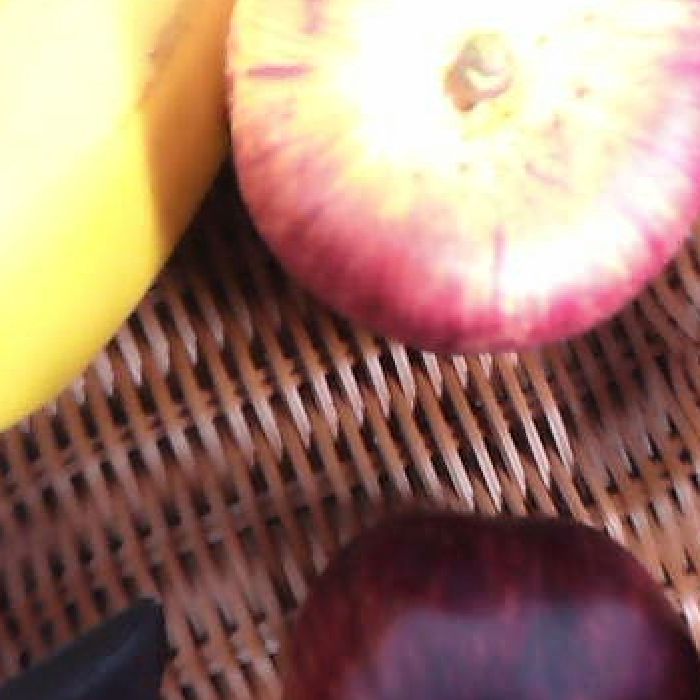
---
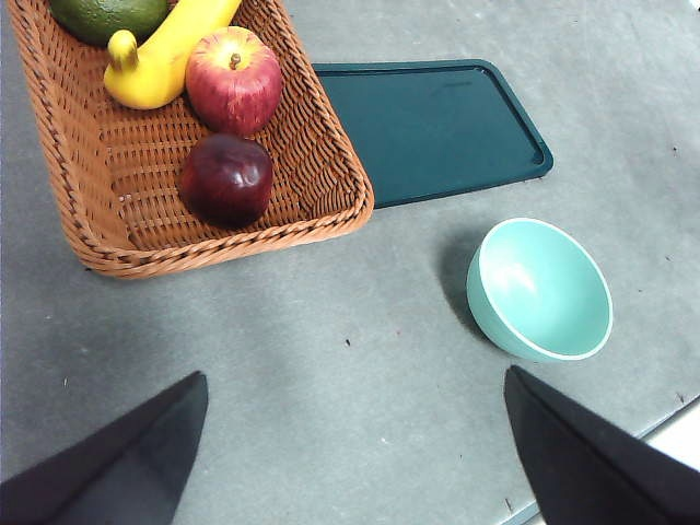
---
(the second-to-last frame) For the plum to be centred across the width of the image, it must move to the left.
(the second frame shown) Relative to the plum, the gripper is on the right.
